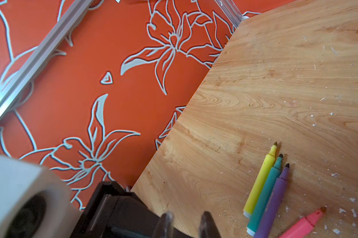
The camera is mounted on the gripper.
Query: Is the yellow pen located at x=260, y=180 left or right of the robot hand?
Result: I'm going with right.
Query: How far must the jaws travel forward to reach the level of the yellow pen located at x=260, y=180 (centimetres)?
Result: About 16.4 cm.
